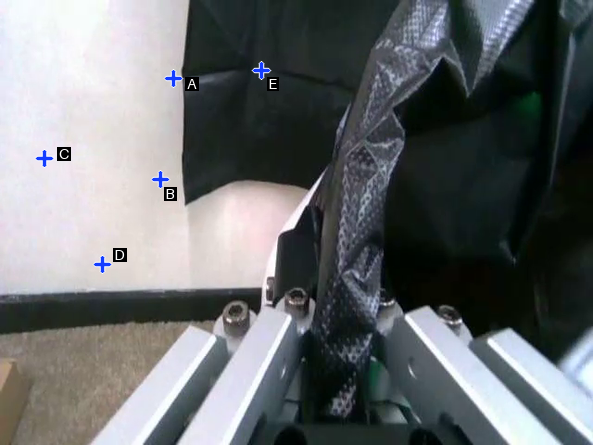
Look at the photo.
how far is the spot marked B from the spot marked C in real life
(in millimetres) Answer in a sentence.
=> The spot marked B lies at a distance from the spot marked C of about 124 mm.
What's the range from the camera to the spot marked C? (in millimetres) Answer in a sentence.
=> The z-distance from the camera to the spot marked C is 342 mm.
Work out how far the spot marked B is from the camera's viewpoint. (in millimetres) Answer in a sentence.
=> Seen from the camera, the spot marked B lies at a depth of 392 mm.
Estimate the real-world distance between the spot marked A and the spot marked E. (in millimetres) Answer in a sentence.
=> Going straight from the spot marked A to the spot marked E covers 105 mm.
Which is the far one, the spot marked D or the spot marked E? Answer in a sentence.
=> Of the spot marked D and the spot marked E, the camera is farther from the spot marked D.
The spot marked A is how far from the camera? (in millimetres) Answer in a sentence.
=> The spot marked A is at a depth of 342 mm.
